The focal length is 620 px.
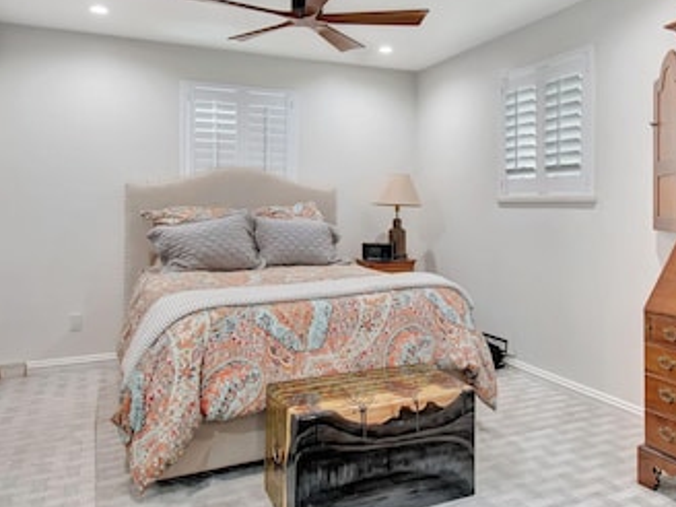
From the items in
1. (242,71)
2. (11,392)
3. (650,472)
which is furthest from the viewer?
(242,71)

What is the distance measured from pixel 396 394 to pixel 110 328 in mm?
3045

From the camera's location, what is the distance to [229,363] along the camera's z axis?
266cm

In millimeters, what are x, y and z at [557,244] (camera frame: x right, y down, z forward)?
(1463, -66, 3973)

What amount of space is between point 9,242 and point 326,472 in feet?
10.8

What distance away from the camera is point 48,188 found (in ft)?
15.2

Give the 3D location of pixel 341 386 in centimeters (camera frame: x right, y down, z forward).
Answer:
(2, 55, 261)

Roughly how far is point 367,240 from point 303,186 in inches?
31.1

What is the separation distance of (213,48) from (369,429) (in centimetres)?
368

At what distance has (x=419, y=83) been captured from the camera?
564 cm

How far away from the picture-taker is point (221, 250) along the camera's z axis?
163 inches

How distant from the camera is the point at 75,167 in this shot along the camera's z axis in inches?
185

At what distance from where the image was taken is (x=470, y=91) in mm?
4873

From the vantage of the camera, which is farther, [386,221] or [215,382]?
[386,221]

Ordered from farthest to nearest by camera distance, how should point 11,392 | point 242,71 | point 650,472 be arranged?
point 242,71
point 11,392
point 650,472

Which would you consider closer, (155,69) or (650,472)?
(650,472)

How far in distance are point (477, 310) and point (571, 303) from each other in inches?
45.0

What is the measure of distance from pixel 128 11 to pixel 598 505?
3910 millimetres

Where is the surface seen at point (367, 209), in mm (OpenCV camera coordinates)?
(284, -410, 5533)

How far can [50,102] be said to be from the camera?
4.61 meters

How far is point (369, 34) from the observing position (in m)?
4.40

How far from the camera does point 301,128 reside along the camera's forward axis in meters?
5.28
